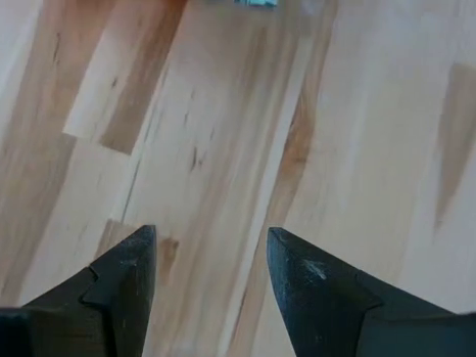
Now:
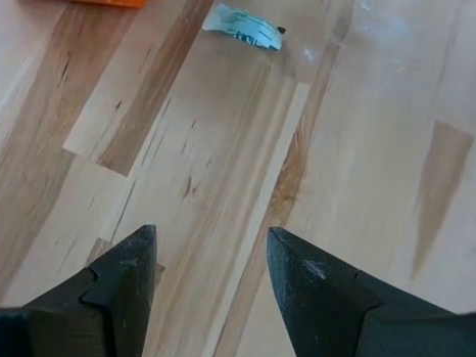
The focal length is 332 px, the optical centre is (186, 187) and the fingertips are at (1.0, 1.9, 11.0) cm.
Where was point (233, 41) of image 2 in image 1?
[226, 2]
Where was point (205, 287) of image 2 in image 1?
[222, 258]
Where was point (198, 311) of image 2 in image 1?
[217, 283]
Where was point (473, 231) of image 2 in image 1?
out of view
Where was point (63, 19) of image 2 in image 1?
out of view
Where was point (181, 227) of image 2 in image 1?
[191, 201]
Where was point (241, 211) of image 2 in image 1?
[251, 179]
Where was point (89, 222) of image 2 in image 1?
[97, 205]
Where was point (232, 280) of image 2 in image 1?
[248, 250]
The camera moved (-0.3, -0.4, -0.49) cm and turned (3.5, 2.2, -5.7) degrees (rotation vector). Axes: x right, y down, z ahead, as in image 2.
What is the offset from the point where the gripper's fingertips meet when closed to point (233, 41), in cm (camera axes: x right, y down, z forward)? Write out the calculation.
Same point in image 1: (226, 2)
Lens distortion: small
Corrected for the turn = (226, 2) rotated by (-3.5, -2.2, 5.7) degrees = (229, 33)
Parallax in y = 33 − 41 = -8 px, too small to triangulate
Estimated depth ≈ 22.7 cm
Right of the camera = (x − centre x) × depth / focal length = (233 − 186) × 22.7 / 332 = 3.2 cm
Down from the camera = (y − centre y) × depth / focal length = (41 − 187) × 22.7 / 332 = -10.0 cm
Offset = (right, down, depth) − fingertips = (3.2, -10.0, 22.7) − (1.0, 1.9, 11.0) = (2.2, -11.9, 11.7) cm
Between the fingers? no
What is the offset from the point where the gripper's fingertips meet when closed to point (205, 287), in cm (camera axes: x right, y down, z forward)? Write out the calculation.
Same point in image 1: (222, 258)
Lens distortion: small
Corrected for the turn = (222, 258) rotated by (-3.5, -2.2, 5.7) degrees = (201, 282)
Parallax in y = 282 − 287 = -5 px, too small to triangulate
Estimated depth ≈ 19.3 cm
Right of the camera = (x − centre x) × depth / focal length = (205 − 186) × 19.3 / 332 = 1.1 cm
Down from the camera = (y − centre y) × depth / focal length = (287 − 187) × 19.3 / 332 = 5.8 cm
Offset = (right, down, depth) − fingertips = (1.1, 5.8, 19.3) − (1.0, 1.9, 11.0) = (0.1, 3.9, 8.3) cm
Between the fingers? no
